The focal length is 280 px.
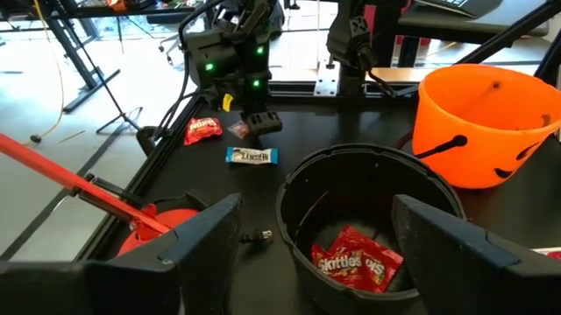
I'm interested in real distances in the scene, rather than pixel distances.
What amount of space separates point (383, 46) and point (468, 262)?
974mm

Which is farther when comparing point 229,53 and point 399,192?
point 229,53

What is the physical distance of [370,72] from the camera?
0.59 m

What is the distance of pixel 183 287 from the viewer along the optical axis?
0.06m

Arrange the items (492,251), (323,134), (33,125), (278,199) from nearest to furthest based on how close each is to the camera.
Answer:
(492,251) < (278,199) < (323,134) < (33,125)

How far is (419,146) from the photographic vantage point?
44.1 cm

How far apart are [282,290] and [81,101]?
281.5 centimetres

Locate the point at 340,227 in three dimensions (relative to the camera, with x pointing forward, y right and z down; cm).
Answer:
(39.7, 8.0, 9.5)

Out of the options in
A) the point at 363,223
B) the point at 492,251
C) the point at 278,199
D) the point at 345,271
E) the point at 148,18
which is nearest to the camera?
the point at 492,251

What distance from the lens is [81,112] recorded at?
7.672 feet

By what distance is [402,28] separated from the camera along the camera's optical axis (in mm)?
839

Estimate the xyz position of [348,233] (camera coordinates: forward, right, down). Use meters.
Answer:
(0.392, 0.090, 0.101)

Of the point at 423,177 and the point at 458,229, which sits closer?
the point at 458,229

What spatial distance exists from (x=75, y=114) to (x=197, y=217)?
9.295 feet

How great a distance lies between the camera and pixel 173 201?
1.508 feet

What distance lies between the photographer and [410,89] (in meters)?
0.60

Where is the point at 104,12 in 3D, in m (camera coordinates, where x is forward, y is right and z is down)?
(1.721, -1.093, -0.906)

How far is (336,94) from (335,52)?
94 mm

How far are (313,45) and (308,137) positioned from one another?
2.50 meters

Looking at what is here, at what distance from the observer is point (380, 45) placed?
915 mm

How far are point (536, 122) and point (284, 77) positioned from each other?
1.648 feet

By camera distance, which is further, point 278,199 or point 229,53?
point 229,53

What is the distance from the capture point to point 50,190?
5.653 feet
